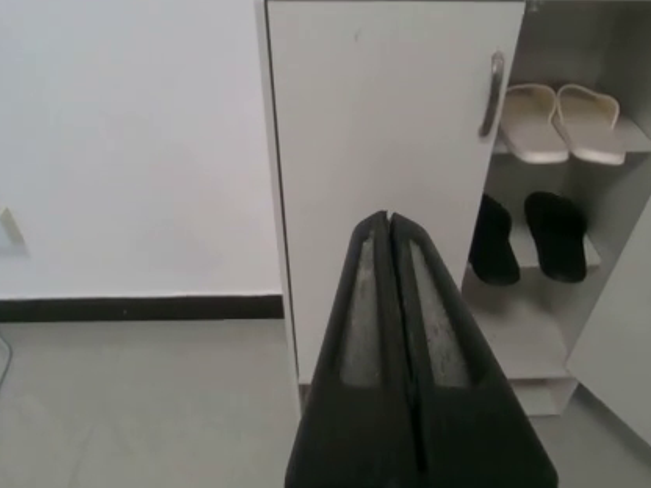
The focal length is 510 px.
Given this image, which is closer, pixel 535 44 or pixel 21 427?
pixel 535 44

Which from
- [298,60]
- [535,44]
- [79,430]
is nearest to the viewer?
[298,60]

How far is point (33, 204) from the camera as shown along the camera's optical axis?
1.039 metres

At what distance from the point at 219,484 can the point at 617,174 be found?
2.965ft

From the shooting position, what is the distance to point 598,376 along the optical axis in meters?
0.893

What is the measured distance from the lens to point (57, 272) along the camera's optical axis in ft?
3.824

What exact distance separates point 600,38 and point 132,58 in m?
0.782

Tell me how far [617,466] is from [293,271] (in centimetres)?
79.9

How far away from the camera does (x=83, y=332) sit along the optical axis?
48.33 inches

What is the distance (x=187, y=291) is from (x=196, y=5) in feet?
2.114

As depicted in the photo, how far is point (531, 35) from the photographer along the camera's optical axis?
32.63 inches

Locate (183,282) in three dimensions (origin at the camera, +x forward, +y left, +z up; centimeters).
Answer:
(119.0, 32.8, -8.9)

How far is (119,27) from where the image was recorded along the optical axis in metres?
0.823

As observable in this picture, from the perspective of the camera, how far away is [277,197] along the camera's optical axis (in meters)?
0.654

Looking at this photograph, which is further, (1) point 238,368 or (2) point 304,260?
(1) point 238,368

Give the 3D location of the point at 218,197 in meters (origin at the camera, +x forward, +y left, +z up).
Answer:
(1.035, 0.215, 0.092)

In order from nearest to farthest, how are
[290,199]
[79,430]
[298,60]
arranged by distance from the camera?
1. [298,60]
2. [290,199]
3. [79,430]

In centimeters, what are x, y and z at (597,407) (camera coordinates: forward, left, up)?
(107.8, -59.3, -35.8)

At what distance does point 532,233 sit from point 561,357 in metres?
0.271

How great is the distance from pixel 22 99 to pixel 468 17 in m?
0.768

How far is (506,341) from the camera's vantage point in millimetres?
1024

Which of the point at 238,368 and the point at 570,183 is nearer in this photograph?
the point at 570,183

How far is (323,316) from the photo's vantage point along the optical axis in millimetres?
818
